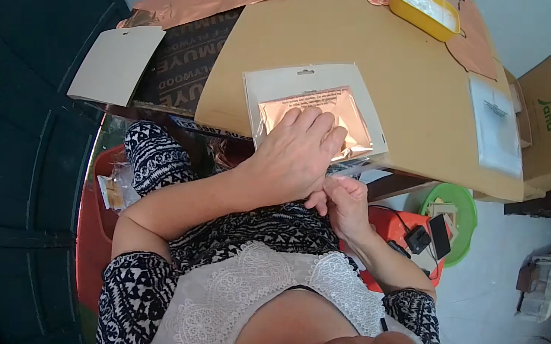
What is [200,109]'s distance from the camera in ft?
1.078

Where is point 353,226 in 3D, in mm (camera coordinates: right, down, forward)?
(112, 81, 314)

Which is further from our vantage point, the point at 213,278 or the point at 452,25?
the point at 452,25

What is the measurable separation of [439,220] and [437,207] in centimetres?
54.4

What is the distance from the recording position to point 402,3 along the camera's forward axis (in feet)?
1.116

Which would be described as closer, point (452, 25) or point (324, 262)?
point (324, 262)

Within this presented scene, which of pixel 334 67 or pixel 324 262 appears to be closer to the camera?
pixel 324 262

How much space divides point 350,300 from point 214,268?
0.546ft

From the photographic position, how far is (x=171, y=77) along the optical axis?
13.75 inches

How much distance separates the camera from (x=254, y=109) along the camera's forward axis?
0.326m

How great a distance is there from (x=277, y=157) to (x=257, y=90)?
0.463 feet

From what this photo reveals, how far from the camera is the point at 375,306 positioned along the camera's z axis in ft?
0.763

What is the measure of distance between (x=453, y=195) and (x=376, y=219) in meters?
1.202

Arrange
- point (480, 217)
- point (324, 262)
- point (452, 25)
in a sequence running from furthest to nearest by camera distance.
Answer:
point (480, 217) → point (452, 25) → point (324, 262)

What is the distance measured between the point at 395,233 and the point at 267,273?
57.3 cm

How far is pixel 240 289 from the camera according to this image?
0.736 feet

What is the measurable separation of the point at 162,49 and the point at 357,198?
0.444 meters

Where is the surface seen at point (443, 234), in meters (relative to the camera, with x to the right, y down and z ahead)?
(0.600, 0.247, 0.645)

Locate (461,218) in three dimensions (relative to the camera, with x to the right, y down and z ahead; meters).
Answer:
(1.194, 0.340, 1.101)

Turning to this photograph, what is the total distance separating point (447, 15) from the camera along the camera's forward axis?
1.088 feet

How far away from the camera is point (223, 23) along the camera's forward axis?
0.372 meters

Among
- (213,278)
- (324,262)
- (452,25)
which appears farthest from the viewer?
(452,25)

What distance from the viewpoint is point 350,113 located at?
314 mm
